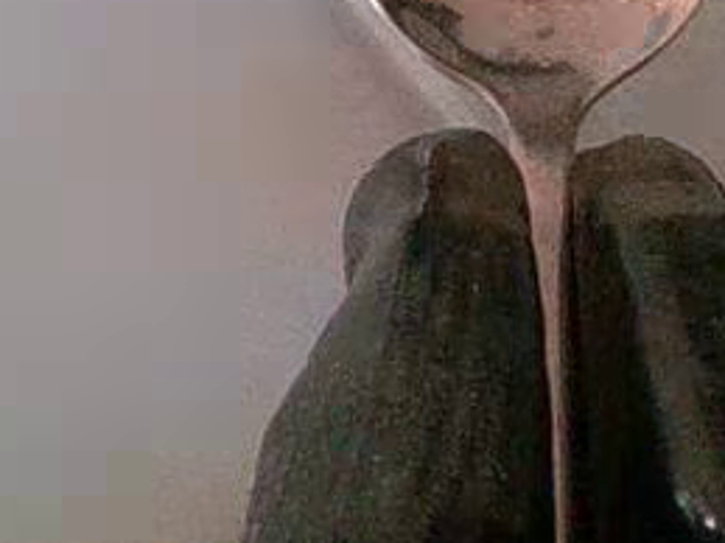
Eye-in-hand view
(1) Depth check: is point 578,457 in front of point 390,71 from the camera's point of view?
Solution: yes
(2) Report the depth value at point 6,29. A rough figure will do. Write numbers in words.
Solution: five inches
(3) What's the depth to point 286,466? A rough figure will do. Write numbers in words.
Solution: three inches
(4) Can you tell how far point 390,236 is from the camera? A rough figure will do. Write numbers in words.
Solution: three inches
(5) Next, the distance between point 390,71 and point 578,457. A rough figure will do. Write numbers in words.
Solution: three inches
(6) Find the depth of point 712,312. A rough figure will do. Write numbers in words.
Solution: three inches
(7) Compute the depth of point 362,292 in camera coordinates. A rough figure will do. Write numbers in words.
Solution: three inches
